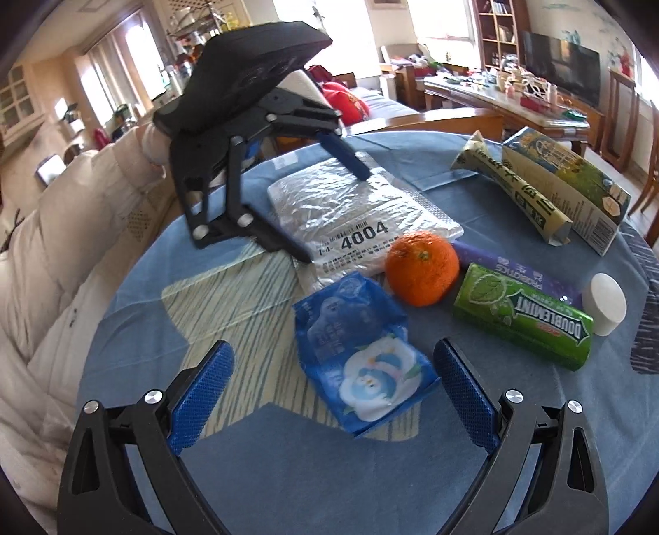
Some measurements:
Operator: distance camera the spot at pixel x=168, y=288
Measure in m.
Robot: 0.192 m
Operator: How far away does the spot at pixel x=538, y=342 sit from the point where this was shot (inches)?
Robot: 3.4 in
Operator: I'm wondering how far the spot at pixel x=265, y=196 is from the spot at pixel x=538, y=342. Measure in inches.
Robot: 9.7 in
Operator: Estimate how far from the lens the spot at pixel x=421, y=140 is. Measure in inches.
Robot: 9.6 in
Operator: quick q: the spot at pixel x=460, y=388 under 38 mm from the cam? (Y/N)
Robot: N
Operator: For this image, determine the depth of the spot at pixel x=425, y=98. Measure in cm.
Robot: 194.2 cm
